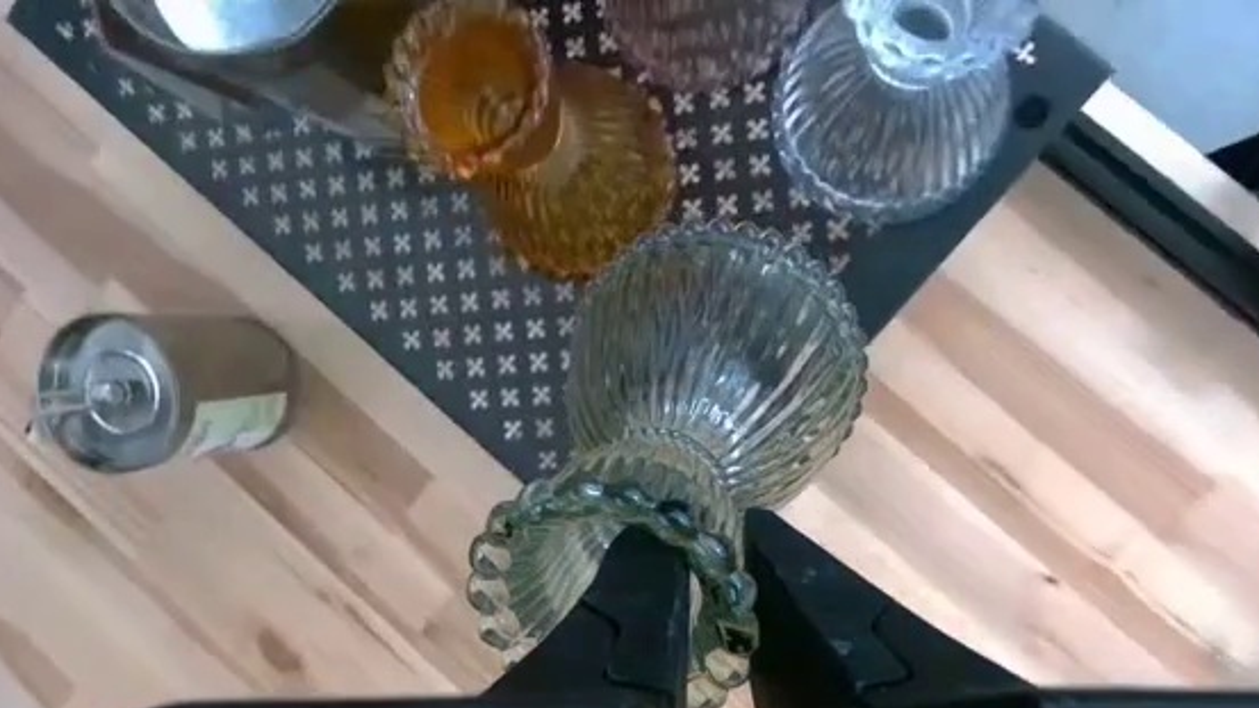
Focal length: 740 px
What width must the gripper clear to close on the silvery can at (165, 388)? 2.8in
